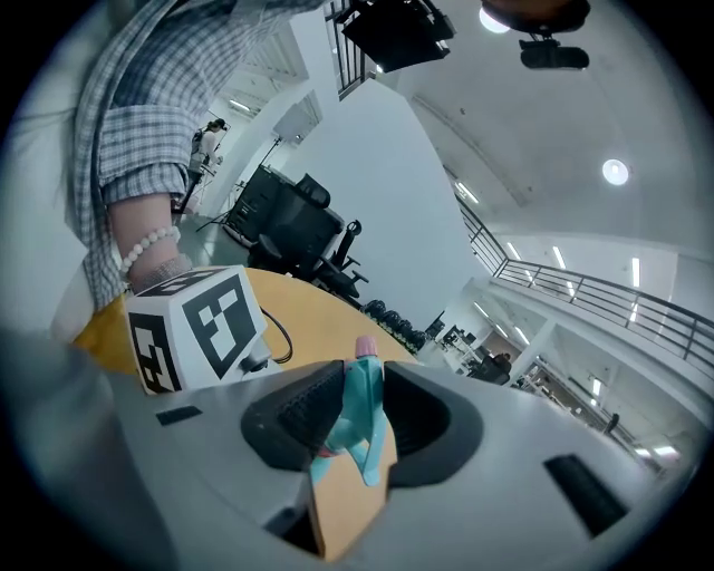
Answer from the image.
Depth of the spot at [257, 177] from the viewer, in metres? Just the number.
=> 1.792
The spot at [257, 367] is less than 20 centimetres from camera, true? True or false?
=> True
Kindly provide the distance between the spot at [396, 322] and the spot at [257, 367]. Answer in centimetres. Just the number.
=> 275.7
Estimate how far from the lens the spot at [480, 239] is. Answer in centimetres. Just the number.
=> 402.4
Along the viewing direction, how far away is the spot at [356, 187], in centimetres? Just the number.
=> 229.4
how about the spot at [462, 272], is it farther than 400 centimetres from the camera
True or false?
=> False
